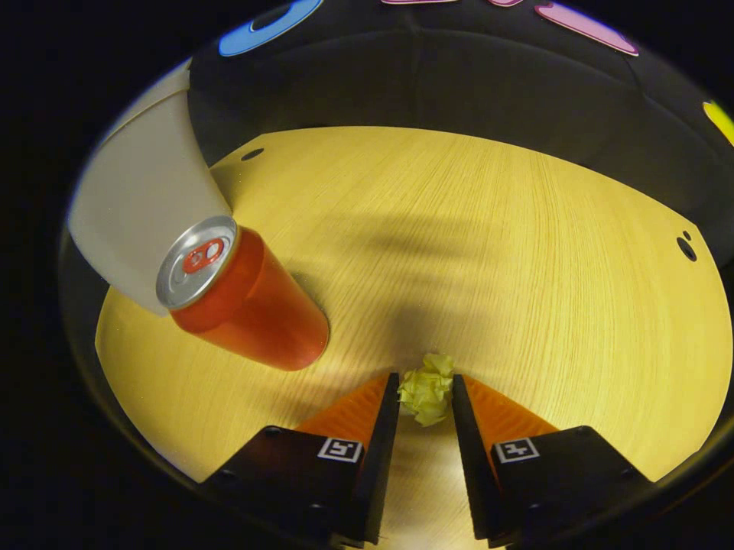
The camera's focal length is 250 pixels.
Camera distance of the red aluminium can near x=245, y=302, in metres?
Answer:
0.100 m from the camera.
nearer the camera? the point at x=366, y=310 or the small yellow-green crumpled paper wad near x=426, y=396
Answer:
It looks like the small yellow-green crumpled paper wad near x=426, y=396 is nearer.
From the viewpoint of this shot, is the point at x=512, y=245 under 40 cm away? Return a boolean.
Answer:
True
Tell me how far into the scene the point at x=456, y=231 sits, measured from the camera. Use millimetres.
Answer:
Roughly 218 mm from the viewpoint.
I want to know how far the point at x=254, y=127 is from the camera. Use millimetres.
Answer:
465 mm, roughly.
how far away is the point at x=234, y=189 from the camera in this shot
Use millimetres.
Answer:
The point at x=234, y=189 sits about 347 mm away.
